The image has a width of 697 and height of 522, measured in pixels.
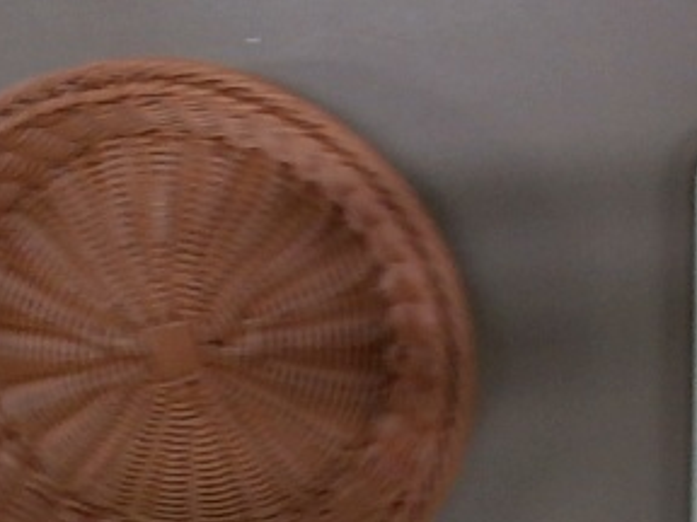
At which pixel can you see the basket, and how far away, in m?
(170, 349), 0.487 m

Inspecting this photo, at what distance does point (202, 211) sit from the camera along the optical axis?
0.467 m

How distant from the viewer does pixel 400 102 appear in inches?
18.04

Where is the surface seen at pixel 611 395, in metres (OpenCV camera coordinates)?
(0.136, 0.070, 0.484)

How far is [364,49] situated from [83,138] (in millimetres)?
142

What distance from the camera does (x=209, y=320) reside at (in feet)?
1.577

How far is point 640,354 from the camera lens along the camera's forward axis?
0.478 metres

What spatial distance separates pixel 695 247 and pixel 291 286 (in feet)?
0.658

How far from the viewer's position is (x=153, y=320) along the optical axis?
0.484 m

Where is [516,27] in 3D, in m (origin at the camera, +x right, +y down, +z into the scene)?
(0.079, -0.110, 0.446)

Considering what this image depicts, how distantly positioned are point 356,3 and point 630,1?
0.128 metres

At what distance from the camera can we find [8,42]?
46.7cm

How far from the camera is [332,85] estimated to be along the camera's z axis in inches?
18.06

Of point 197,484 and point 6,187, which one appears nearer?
point 6,187

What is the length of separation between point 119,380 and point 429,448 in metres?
0.168

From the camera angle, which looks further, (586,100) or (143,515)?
(143,515)

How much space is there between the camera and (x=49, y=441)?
0.504 meters

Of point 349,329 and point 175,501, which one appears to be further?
point 175,501
